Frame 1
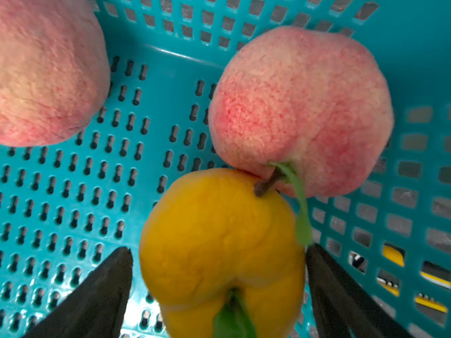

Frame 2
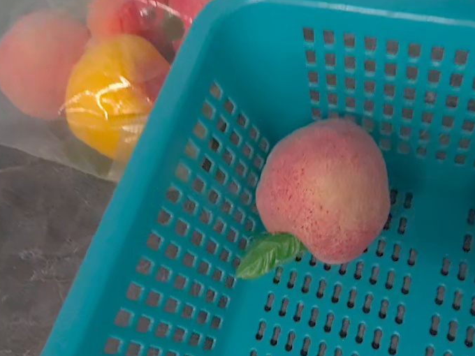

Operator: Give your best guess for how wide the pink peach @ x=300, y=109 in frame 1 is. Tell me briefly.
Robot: Roughly 6.9 centimetres.
